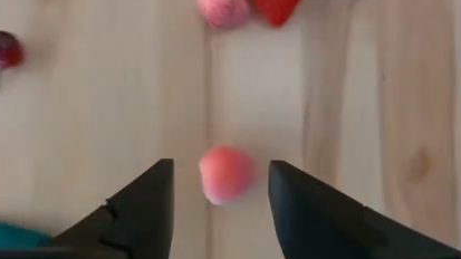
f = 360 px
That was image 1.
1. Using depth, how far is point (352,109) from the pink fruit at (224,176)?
8.5cm
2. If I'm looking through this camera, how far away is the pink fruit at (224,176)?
19.1cm
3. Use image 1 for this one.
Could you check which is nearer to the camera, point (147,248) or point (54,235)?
Point (147,248)
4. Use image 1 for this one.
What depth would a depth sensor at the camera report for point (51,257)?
3.4cm
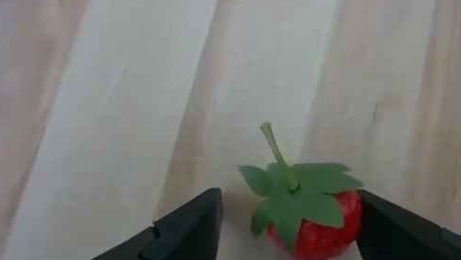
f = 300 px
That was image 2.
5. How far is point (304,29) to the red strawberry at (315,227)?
8.4cm
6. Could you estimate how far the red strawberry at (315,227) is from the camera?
8.8cm
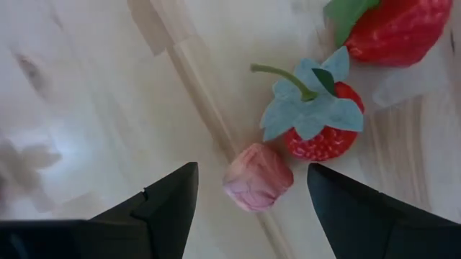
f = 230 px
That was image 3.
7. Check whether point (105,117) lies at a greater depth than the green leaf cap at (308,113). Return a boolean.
True
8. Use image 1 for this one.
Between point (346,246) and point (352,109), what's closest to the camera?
Point (346,246)
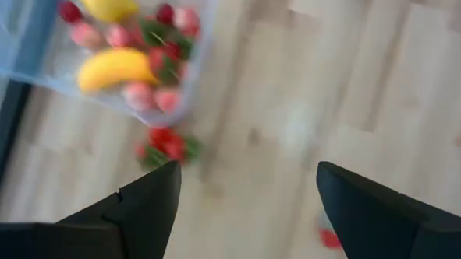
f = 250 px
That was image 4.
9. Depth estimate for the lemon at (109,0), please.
26.2cm
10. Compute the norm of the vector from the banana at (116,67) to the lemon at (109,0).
7.1cm
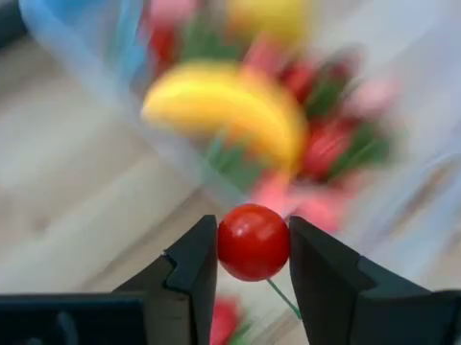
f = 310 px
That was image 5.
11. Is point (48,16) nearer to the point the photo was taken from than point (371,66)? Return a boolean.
True
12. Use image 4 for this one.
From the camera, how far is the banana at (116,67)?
26.5cm
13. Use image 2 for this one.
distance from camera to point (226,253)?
11.3cm
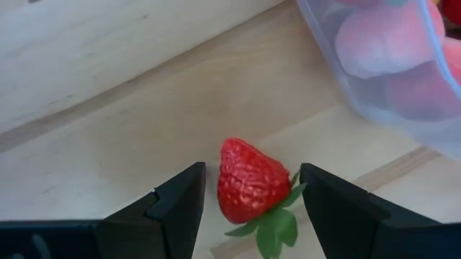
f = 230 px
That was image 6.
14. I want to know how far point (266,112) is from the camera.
11.2cm
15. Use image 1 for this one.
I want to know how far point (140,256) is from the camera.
6.4cm
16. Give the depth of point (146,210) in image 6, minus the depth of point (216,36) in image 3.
-4.3cm
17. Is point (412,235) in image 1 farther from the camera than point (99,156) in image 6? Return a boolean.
False
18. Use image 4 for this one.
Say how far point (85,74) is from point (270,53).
20.6cm
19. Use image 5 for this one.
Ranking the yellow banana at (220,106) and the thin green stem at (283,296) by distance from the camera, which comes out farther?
The thin green stem
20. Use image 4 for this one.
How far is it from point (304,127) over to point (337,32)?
11.6cm
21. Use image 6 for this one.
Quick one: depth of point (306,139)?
12.0cm
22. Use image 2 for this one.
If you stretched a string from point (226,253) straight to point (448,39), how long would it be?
14.1cm
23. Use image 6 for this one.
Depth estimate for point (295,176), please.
12.3cm
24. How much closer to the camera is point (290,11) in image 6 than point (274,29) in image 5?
6.9cm
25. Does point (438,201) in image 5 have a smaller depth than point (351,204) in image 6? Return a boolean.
False
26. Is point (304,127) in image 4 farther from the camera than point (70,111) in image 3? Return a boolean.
True
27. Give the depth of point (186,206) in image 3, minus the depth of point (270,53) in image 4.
-20.7cm
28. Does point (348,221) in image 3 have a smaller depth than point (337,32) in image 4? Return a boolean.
True
